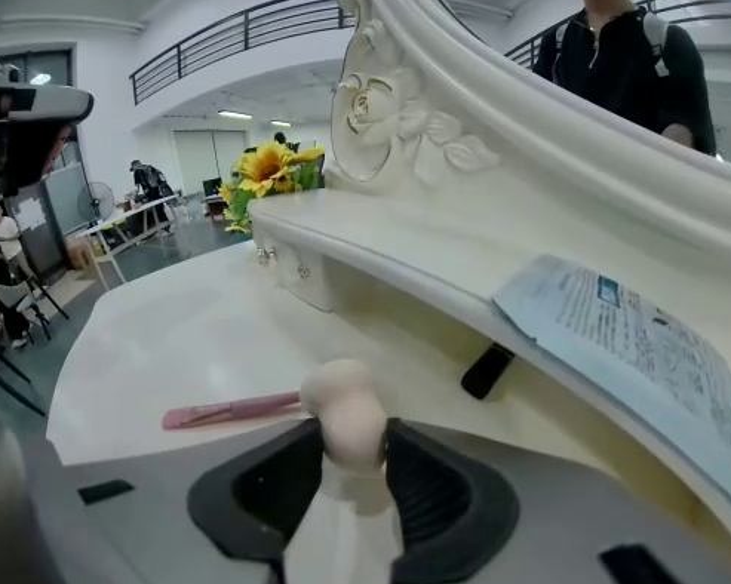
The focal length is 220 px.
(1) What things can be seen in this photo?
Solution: In view are a white vanity table with a carved mirror frame, a beige sponge, a pink stick-like tool, a dark object under the shelf, a light blue printed packet, yellow flowers, a fan, a balcony railing and some people.
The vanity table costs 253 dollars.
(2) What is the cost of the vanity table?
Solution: The vanity table costs 253 dollars.
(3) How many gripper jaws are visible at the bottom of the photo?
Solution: There are two gripper jaws.
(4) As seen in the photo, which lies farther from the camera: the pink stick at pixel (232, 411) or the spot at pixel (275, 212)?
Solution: spot at pixel (275, 212)
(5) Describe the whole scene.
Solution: A gripper with black jaws is at a white vanity table, with a beige sponge between the jaws and a pink stick-like tool lying nearby. A light blue printed packet and yellow flowers are on the vanity, below a mirror frame carved with a flower. Behind it is a large room with a balcony railing, a standing fan and a white table.
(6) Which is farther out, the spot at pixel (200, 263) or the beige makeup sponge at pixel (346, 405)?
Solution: spot at pixel (200, 263)
